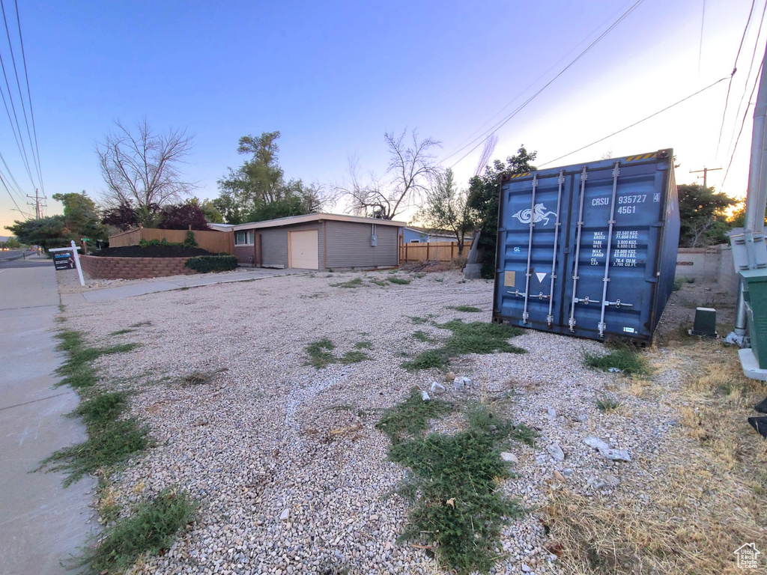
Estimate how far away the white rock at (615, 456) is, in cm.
229.5
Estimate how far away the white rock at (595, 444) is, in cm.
242.9
